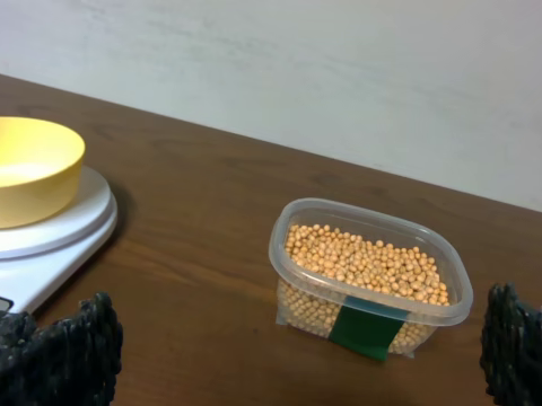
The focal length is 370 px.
[request] what's the real distance the spot at (90, 368) to the spot at (291, 273)
1) 0.351m
2) 0.181m
[reply] 2) 0.181m
[request] How much further from the camera does the spot at (247, 272) appear to be than the spot at (291, 273)?
1) 0.093m
2) 0.052m
[reply] 1) 0.093m
[request] Find the depth of the spot at (428, 285).
1) 0.602m
2) 0.291m
[reply] 2) 0.291m
[request] Is the spot at (90, 368) more remote from the camera than the spot at (8, 245)?
1) Yes
2) No
[reply] 2) No
[request] Give me the range from the camera to the spot at (468, 390).
1) 0.909m
2) 0.275m
3) 0.500m
[reply] 2) 0.275m
[request] Estimate the camera's range to the spot at (531, 105).
1) 0.990m
2) 0.532m
[reply] 2) 0.532m
